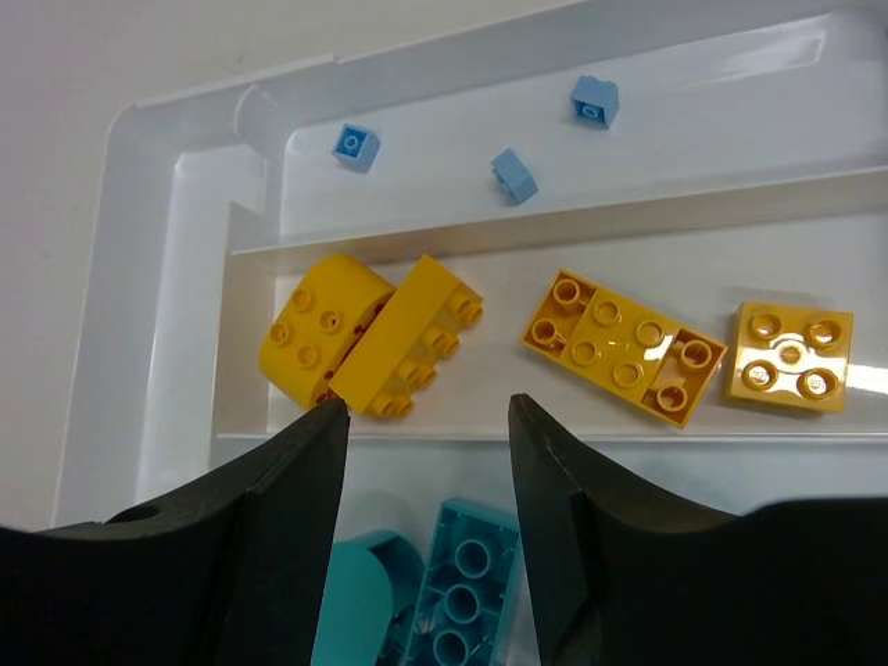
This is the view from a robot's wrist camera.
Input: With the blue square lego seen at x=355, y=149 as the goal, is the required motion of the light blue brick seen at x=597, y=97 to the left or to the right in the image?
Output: left
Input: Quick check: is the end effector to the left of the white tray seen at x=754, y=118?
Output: yes
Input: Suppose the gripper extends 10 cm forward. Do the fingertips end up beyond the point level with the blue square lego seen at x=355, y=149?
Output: no
